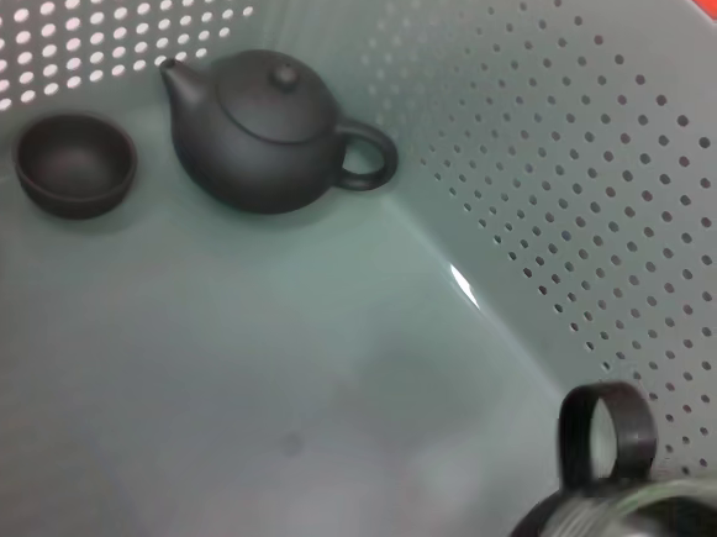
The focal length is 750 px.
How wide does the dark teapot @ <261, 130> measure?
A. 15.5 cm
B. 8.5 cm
B
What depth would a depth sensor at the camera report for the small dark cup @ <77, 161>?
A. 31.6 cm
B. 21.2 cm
A
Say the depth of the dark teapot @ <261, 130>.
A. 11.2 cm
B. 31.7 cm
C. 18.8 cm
B
